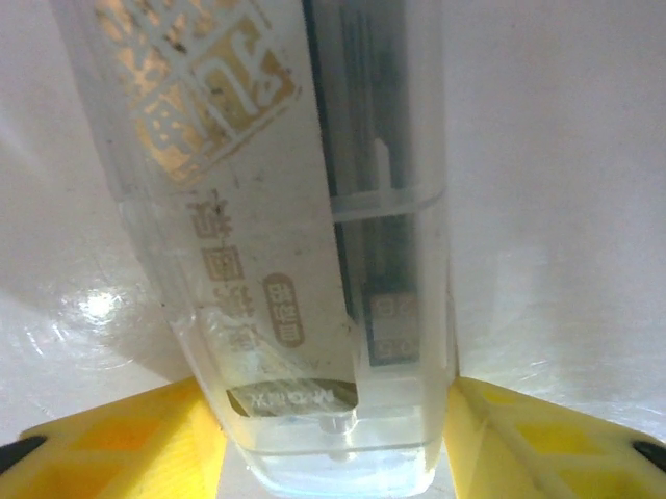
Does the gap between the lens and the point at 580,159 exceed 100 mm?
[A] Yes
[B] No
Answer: B
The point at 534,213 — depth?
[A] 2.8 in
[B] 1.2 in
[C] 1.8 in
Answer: A
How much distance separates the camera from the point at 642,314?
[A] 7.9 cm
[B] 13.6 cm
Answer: A
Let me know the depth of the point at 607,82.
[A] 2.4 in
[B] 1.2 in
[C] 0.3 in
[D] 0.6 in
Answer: A
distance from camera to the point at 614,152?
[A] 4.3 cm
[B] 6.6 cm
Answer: B
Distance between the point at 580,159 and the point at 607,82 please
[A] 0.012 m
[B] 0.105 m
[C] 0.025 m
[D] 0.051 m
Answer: A
